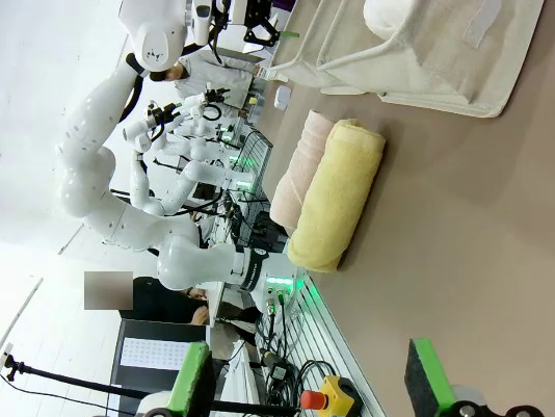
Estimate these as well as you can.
[INFO] depth to the pink towel @ (292, 186): 659 mm.
[INFO] the yellow towel @ (334, 202) physical width: 79 mm.
[INFO] viewer distance to the yellow towel @ (334, 202): 500 mm.
[INFO] the yellow towel @ (334, 202) → the pink towel @ (292, 186) length: 180 mm.
